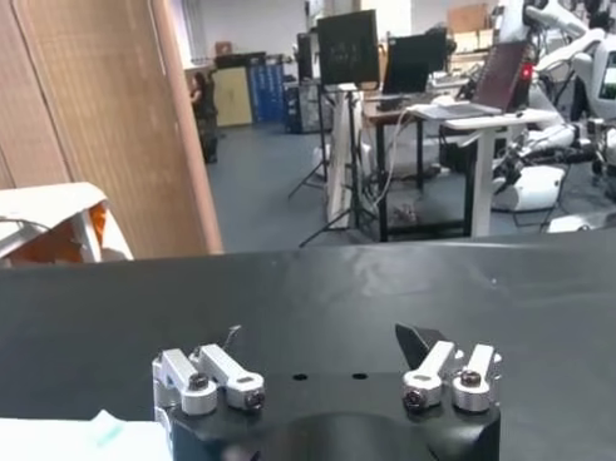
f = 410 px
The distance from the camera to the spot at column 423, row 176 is 11.9 feet.
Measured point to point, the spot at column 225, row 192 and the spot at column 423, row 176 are 5.9 feet apart.
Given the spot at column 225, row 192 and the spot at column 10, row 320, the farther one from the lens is the spot at column 225, row 192.
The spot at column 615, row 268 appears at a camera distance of 1.6 feet.
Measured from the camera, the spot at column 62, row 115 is 5.6 feet away.
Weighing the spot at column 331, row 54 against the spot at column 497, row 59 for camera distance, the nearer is the spot at column 497, row 59.
